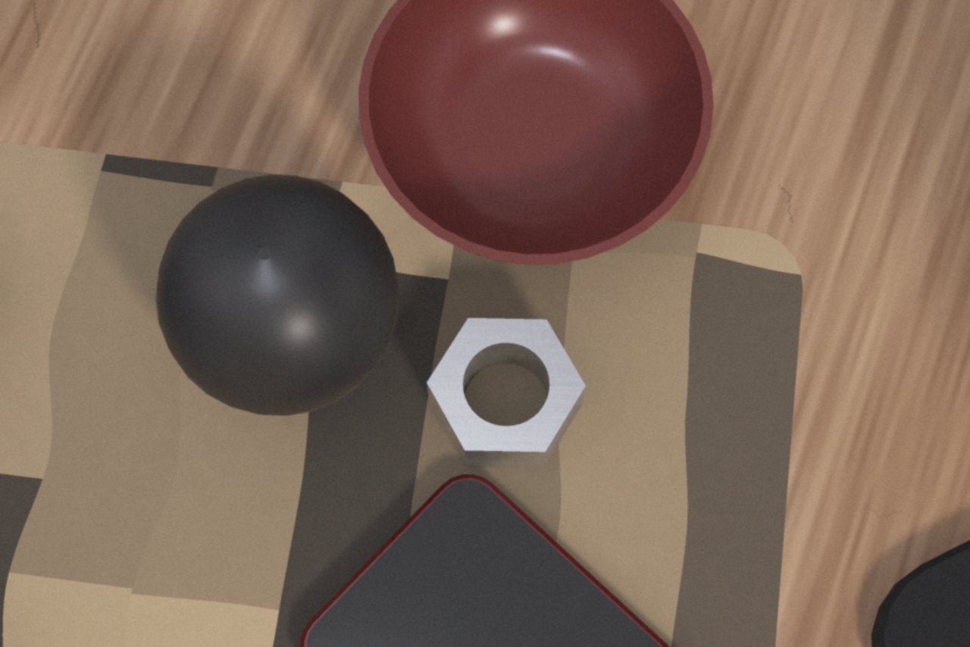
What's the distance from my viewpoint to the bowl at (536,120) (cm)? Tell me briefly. The depth is 55.1 centimeters.
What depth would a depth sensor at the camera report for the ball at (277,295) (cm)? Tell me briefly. 47.0 centimeters or so.
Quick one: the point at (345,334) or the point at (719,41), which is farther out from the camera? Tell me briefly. I'd go with the point at (719,41).
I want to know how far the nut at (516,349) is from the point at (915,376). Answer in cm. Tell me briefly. Estimated: 11.8 centimeters.
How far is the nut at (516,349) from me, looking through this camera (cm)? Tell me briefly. 51.7 centimeters.
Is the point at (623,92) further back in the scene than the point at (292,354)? Yes
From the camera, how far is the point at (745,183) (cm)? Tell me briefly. That's 54.9 centimeters.
